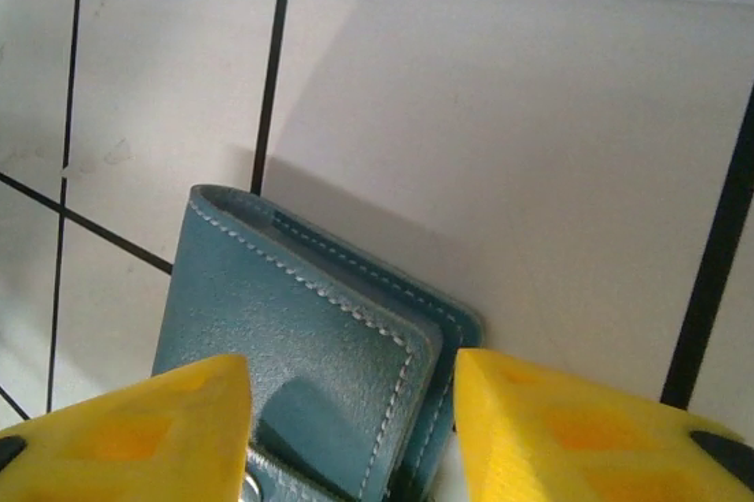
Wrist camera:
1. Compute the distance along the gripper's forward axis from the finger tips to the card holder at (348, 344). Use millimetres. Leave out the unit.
10
